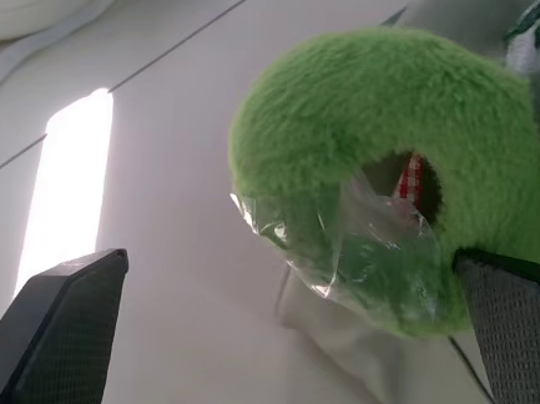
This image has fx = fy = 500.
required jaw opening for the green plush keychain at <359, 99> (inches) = 2.6
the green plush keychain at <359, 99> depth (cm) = 8.9
